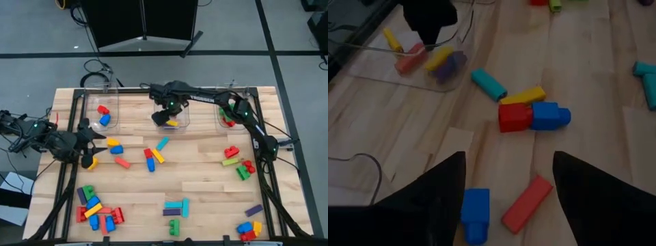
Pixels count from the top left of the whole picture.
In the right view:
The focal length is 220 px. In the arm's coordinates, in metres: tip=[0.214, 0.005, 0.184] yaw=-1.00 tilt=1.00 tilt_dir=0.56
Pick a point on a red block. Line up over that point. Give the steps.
Red block: pixel (526, 204)
Going straight down, the gripper lands at: (499, 239)
Gap right in the image ≈ 0.034 m
Gap up in the image ≈ 0.036 m
Image right, in the arm's axes = (cos(yaw), sin(yaw)) = (cos(-1.00), sin(-1.00)) = (0.540, -0.841)
Image up, in the arm's axes = (-sin(yaw), cos(yaw)) = (0.841, 0.540)
Move = gap right * image right + gap up * image up = 0.034 * (0.540, -0.841) + 0.036 * (0.841, 0.540) = (0.049, -0.009) m
Target = tip + move = (0.214, 0.005) + (0.049, -0.009) = (0.263, -0.004) m
Distance to move = sqrt(0.049^2 + (-0.009)^2) = 0.050 m
Lined up already (within 0.02 m)? 0.050 >= 0.02, so no
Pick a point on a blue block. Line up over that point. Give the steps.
Blue block: pixel (475, 212)
Going straight down, the gripper lands at: (499, 239)
Gap right in the image ≈ -0.027 m
Gap up in the image ≈ 0.022 m
Image right, in the arm's axes = (cos(yaw), sin(yaw)) = (cos(-1.00), sin(-1.00)) = (0.540, -0.841)
Image up, in the arm's axes = (-sin(yaw), cos(yaw)) = (0.841, 0.540)
Move = gap right * image right + gap up * image up = -0.027 * (0.540, -0.841) + 0.022 * (0.841, 0.540) = (0.004, 0.035) m
Target = tip + move = (0.214, 0.005) + (0.004, 0.035) = (0.218, 0.040) m
Distance to move = sqrt(0.004^2 + 0.035^2) = 0.035 m
Lined up already (within 0.02 m)? 0.035 >= 0.02, so no
